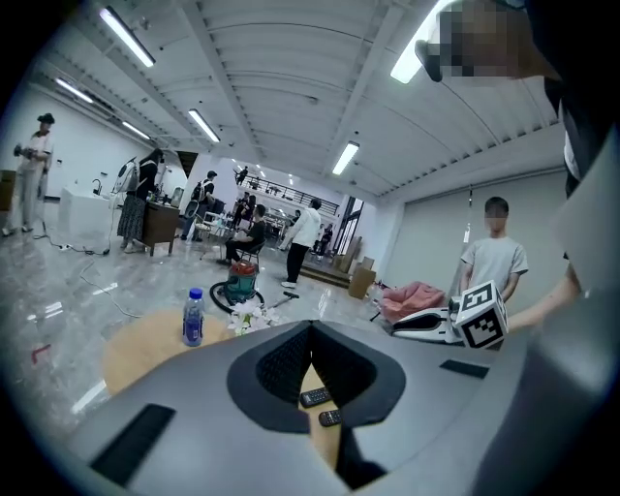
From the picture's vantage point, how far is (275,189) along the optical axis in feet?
16.007

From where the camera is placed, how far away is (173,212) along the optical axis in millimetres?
1799

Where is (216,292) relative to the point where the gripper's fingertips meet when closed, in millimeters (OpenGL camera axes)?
(-1085, -449, -1424)

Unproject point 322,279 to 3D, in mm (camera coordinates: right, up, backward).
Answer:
(374, -784, -3775)

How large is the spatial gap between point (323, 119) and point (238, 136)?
232.5 cm

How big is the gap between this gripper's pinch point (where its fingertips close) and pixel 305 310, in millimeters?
1981

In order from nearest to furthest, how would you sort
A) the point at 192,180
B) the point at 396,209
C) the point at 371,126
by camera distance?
the point at 371,126 → the point at 396,209 → the point at 192,180

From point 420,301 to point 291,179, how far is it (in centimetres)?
501.3

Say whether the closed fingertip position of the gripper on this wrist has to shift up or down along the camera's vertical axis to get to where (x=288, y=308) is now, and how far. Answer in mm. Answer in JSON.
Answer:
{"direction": "down", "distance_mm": 717}

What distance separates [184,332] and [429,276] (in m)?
3.018

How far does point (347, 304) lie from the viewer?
8.595ft

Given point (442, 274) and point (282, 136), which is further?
point (282, 136)

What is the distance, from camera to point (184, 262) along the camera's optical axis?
1.901 m

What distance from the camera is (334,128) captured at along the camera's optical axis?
2.067m

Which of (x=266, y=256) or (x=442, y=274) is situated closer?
(x=442, y=274)

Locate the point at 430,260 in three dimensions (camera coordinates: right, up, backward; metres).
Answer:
(2.165, -0.185, -2.139)

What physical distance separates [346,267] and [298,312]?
120.91 inches

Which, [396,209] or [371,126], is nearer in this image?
[371,126]

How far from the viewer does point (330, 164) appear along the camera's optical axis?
314.4 centimetres

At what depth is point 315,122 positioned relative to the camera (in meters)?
2.055

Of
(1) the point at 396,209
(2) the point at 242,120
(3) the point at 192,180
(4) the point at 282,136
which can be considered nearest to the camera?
(2) the point at 242,120

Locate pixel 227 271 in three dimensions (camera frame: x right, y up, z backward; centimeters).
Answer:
(-133.8, -36.7, -224.2)

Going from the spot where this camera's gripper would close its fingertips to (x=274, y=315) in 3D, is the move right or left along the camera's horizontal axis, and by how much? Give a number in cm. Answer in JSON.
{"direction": "left", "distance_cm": 13.2}

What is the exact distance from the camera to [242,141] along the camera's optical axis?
3.162 meters

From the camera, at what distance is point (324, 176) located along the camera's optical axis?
3931 millimetres

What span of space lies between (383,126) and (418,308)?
2653 millimetres

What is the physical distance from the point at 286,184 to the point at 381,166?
3.275m
